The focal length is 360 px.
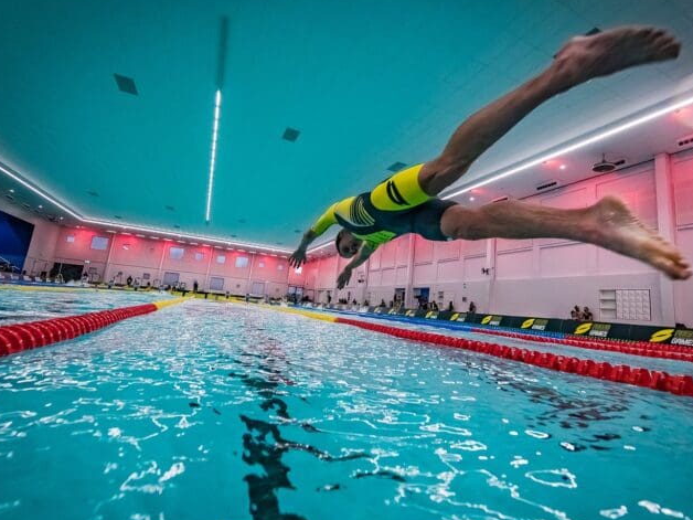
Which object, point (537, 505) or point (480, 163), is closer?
point (537, 505)

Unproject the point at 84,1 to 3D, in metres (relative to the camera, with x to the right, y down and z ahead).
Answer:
(-5.26, -5.19, 7.43)

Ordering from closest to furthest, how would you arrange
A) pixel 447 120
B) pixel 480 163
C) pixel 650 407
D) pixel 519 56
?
pixel 650 407 → pixel 519 56 → pixel 447 120 → pixel 480 163

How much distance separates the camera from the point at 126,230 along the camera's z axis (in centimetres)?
3057

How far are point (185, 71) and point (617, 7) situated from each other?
9.35 meters

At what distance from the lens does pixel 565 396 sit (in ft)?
9.26

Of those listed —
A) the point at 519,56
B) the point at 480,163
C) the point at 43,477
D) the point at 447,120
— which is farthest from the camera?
the point at 480,163

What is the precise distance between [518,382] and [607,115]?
30.9 ft

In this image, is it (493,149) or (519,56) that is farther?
(493,149)

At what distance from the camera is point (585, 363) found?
4.16 m

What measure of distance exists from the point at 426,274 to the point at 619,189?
35.1 feet

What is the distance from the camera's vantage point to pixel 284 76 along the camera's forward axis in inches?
358

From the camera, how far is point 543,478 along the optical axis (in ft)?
4.33

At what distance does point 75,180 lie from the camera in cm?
1852

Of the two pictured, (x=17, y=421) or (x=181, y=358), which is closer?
(x=17, y=421)

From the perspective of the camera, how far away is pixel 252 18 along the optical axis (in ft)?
24.0

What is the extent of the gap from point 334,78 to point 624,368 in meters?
8.34

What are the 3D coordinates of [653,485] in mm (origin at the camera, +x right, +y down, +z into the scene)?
(1173, 859, 1317)

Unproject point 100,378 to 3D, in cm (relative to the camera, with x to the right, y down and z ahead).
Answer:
(-158, 76, 233)

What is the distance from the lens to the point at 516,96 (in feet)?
5.80

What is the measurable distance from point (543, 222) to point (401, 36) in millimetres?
6980

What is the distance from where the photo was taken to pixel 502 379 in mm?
3389

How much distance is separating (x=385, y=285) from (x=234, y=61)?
18.4m
